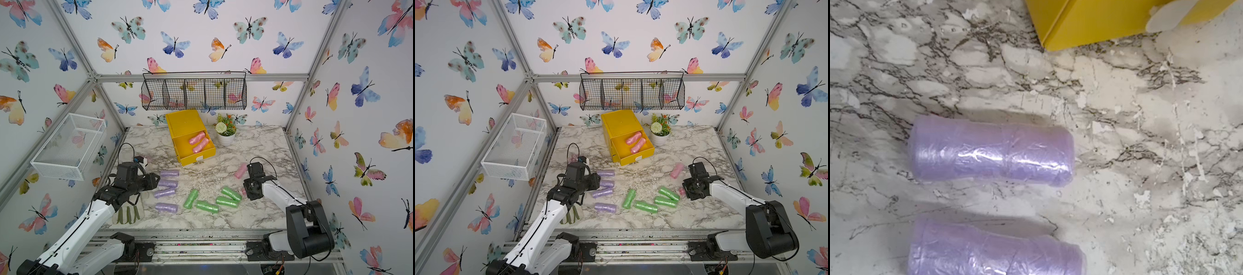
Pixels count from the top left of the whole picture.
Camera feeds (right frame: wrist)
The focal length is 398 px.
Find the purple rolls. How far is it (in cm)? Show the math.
Position in the image: (988, 267)
Opposite edges: (909, 249), (1084, 269)
Size in pixels = √((1084 - 909)² + (269 - 249)²) = 176 px
Physical size ≈ 9.8 cm
Depth = focal length · physical size / size in pixels = 398 · 9.8 / 176 = 22.2 cm
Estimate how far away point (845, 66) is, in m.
0.251
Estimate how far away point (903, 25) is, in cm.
27.1
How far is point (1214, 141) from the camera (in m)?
0.332
